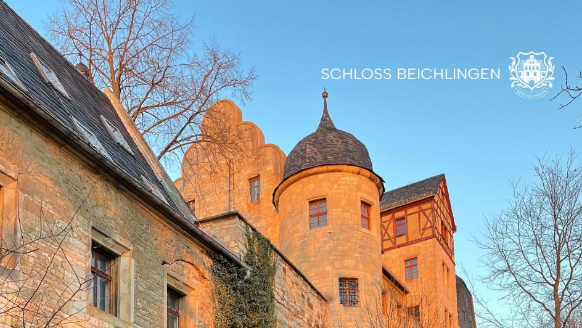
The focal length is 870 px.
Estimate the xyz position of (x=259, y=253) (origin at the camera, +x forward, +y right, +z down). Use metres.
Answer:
(18.03, -0.64, 1.84)

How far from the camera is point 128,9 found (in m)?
23.7

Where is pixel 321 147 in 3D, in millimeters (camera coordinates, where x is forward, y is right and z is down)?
(26094, 910, -505)

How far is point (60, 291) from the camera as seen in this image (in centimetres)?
1104

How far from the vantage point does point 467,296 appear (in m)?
42.8

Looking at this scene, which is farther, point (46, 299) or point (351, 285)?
point (351, 285)

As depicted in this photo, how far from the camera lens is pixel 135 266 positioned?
12943 millimetres

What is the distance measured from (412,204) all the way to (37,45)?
22.0 m

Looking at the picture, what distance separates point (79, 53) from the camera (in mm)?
23284

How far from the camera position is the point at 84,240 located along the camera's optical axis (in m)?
11.8

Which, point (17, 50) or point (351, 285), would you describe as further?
point (351, 285)

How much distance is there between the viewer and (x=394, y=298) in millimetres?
26466

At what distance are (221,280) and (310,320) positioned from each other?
6184mm

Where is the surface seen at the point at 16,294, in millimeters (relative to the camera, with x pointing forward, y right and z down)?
(10143, -3200, 1519)

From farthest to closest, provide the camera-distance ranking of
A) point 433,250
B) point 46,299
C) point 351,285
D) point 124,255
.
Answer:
point 433,250 → point 351,285 → point 124,255 → point 46,299

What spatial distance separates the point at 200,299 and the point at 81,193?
12.4ft

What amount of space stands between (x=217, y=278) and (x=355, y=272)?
9092 millimetres

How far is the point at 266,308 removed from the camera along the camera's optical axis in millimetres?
17291

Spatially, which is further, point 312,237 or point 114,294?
point 312,237

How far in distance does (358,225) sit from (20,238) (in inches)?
597

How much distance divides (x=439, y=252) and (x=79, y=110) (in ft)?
71.9

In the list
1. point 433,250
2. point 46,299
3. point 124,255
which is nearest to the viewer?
point 46,299

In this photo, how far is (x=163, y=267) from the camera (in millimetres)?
13789
